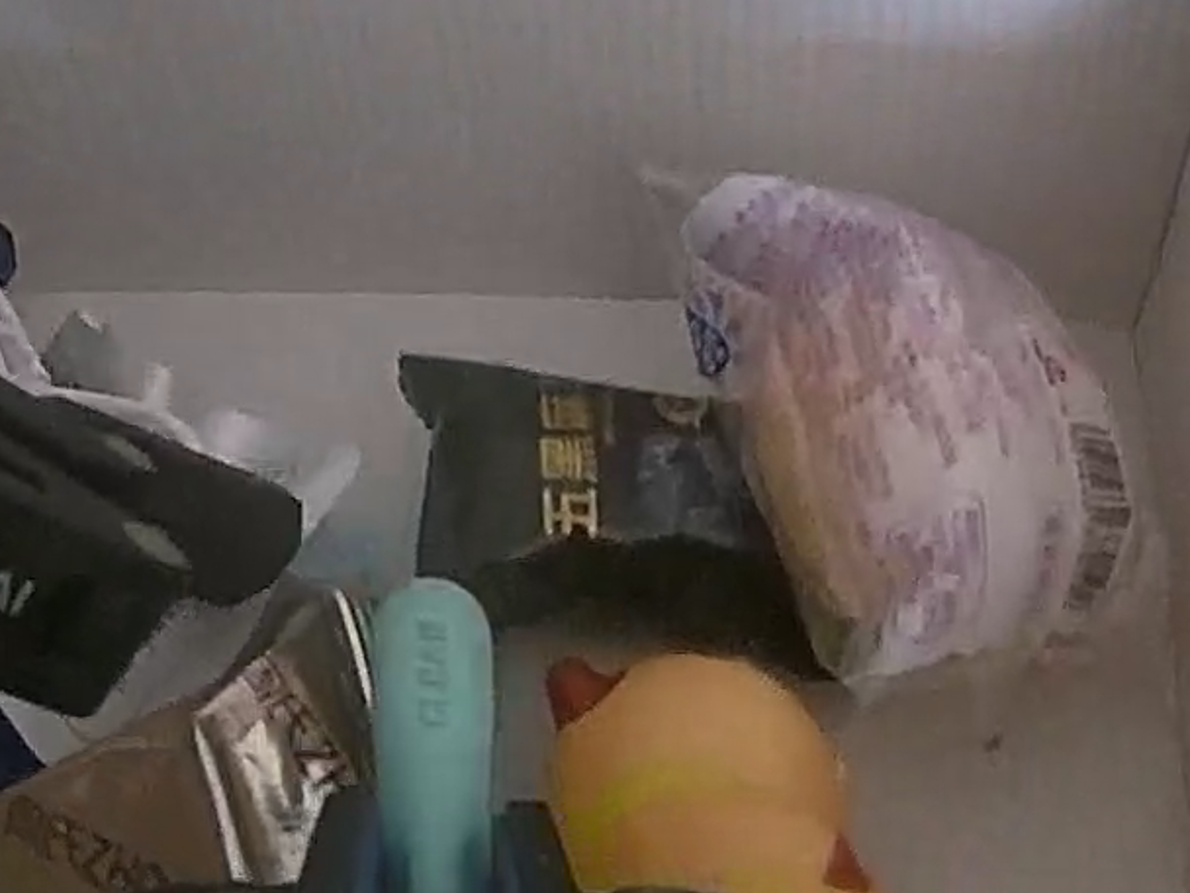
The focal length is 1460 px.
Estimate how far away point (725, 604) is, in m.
0.211
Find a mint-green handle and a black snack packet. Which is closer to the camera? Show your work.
Mint-green handle: at (435, 651), depth ~ 13.8 cm
Black snack packet: at (576, 500), depth ~ 20.8 cm
Compare the depths: 13.8 < 20.8
Closer: mint-green handle
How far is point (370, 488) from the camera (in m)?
0.256
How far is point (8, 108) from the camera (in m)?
0.256
